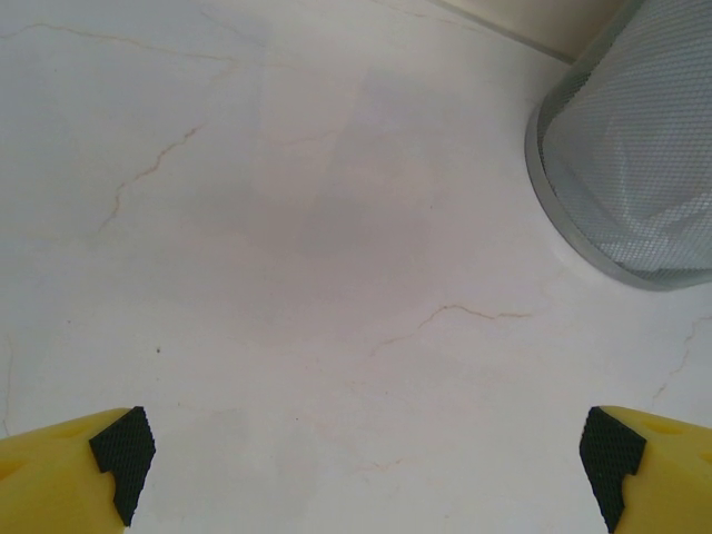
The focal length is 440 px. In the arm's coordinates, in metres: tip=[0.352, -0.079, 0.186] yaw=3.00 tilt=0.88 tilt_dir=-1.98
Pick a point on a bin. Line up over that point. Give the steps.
Bin: at (633, 167)
Where the gripper would land: (269, 440)
Gap right in the image ≈ 0.212 m
Gap up in the image ≈ 0.163 m
Image right, in the arm's axes = (cos(yaw), sin(yaw)) = (cos(3.00), sin(3.00)) = (-0.990, 0.141)
Image up, in the arm's axes = (-sin(yaw), cos(yaw)) = (-0.141, -0.990)
Move = gap right * image right + gap up * image up = 0.212 * (-0.990, 0.141) + 0.163 * (-0.141, -0.990) = (-0.233, -0.131) m
Target = tip + move = (0.352, -0.079) + (-0.233, -0.131) = (0.119, -0.210) m
Length of the move = sqrt((-0.233)^2 + (-0.131)^2) = 0.267 m
Lined up to begin with (within 0.02 m)? 0.267 >= 0.02, so no
